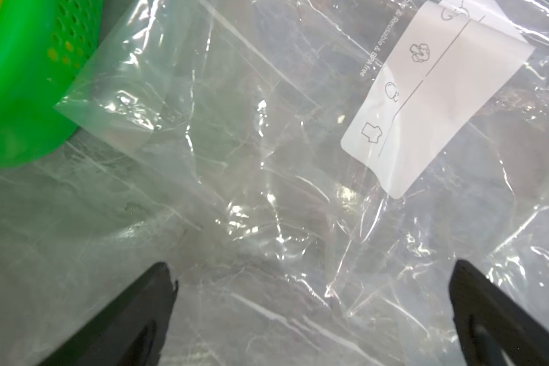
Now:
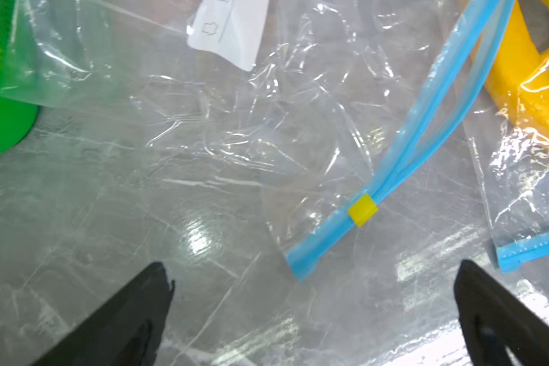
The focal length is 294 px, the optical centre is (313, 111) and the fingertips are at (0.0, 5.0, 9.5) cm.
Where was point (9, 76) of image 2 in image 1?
[78, 86]
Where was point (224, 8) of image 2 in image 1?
[391, 109]
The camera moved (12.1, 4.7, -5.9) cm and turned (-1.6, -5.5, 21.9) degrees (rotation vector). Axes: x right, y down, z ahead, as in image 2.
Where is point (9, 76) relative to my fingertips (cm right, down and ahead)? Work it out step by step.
Match in image 1: (78, 86)
Lens distortion: small
With the camera's turn undone = (78, 86) rotated by (1.6, 5.5, -21.9) degrees = (126, 158)
Disparity in x = 126 - 9 = 117 px
Pixels from centre = 126 - 313 = -187 px
Depth = (focal length * move right - pixels from centre * move ahead) / disparity = (294 * 12.1 - (-187) * (-5.9)) / 117 = (3557.4 - 1103.3) / 117 = 2454.1 / 117 = 21.0 cm
Right of the camera ~ -21.8 cm
Down from the camera ~ -2.3 cm
Offset = (right, down, depth) - fingertips = (-21.8, -2.3, 21.0) - (0.0, 5.0, 9.5) = (-21.8, -7.3, 11.5) cm
Would the fingertips close on that exact spot? no
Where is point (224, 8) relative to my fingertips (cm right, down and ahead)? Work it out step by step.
Match in image 1: (391, 109)
Lens distortion: small
With the camera's turn undone = (391, 109) rotated by (1.6, 5.5, -21.9) degrees = (413, 65)
Disparity in x = 413 - 224 = 189 px
Pixels from centre = 413 - 313 = 100 px
Depth = (focal length * move right - pixels from centre * move ahead) / disparity = (294 * 12.1 - 100 * (-5.9)) / 189 = (3557.4 - (-590)) / 189 = 4147.4 / 189 = 21.9 cm
Right of the camera ~ -6.7 cm
Down from the camera ~ -7.2 cm
Offset = (right, down, depth) - fingertips = (-6.7, -7.2, 21.9) - (0.0, 5.0, 9.5) = (-6.7, -12.2, 12.4) cm
Would the fingertips close on that exact spot? no
